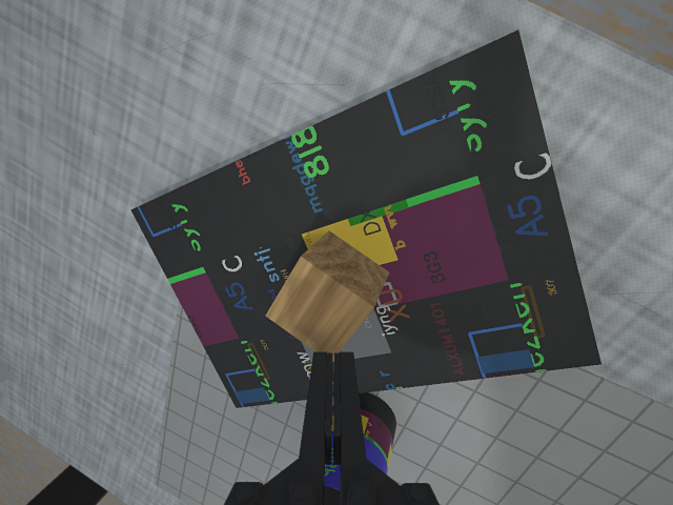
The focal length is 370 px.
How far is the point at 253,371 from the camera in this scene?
0.798 ft

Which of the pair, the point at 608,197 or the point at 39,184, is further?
the point at 39,184

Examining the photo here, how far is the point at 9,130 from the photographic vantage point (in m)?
0.252

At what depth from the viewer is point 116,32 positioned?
20.3 centimetres

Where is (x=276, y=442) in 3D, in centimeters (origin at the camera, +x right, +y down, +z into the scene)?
(-4.6, 14.3, 27.8)

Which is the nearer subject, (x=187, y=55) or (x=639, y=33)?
(x=187, y=55)

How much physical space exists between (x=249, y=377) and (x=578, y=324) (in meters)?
0.192

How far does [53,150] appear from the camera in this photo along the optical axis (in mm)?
247

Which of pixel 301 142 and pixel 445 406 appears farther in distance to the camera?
pixel 445 406

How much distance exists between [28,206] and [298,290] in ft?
0.795

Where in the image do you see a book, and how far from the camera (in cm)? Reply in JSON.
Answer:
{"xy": [409, 207], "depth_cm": 17.5}

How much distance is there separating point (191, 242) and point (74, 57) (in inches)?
5.04

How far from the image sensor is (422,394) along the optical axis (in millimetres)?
223

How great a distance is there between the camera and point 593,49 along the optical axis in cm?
14.5

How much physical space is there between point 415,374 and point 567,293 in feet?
0.286

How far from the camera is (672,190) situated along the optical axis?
0.500ft

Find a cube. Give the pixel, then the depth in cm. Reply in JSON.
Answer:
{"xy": [328, 295], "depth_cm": 16.0}

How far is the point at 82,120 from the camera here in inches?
9.09

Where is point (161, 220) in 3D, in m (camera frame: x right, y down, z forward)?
(-0.106, -0.019, 0.223)
